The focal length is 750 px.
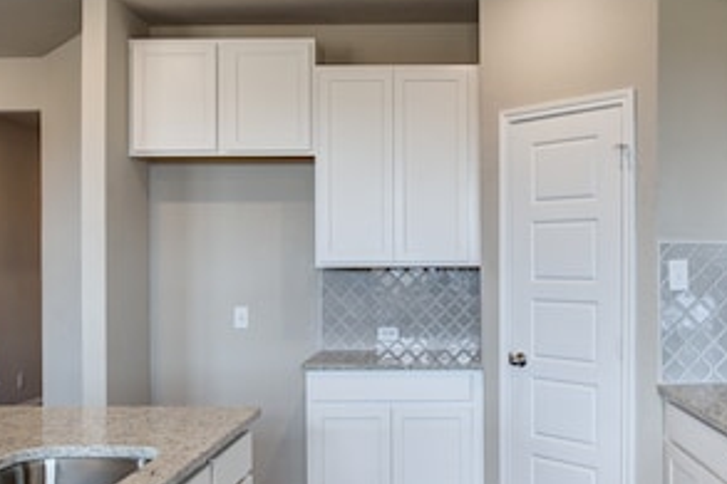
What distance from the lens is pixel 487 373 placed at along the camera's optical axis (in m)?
3.47

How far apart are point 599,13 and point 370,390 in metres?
2.00

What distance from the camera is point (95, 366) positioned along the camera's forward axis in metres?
3.78

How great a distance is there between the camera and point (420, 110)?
12.3 ft

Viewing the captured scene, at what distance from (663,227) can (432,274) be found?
1.52 metres

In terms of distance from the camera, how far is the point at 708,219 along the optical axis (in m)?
2.80

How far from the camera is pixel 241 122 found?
154 inches

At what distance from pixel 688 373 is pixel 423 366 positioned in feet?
4.17

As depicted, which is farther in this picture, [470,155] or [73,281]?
[73,281]

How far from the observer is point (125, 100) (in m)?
3.97

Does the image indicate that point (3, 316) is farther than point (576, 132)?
Yes

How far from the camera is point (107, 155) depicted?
3788 millimetres

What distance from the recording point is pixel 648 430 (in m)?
2.83

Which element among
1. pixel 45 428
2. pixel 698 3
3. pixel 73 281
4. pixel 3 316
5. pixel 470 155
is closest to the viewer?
pixel 45 428

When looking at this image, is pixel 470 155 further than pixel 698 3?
Yes

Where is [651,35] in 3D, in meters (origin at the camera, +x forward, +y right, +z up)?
(2.85, 1.13, 0.81)

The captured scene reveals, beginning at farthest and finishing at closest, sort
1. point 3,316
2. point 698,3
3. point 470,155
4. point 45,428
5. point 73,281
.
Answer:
1. point 3,316
2. point 73,281
3. point 470,155
4. point 698,3
5. point 45,428

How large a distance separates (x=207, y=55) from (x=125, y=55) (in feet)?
1.36

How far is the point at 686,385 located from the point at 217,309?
259 centimetres

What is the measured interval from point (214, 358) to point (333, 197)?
1.21 meters

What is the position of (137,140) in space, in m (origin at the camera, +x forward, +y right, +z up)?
(4.00, -1.13, 0.52)

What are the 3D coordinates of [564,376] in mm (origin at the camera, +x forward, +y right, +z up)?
(3117, 865, -571)

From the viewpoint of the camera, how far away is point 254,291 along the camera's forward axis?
4315 mm
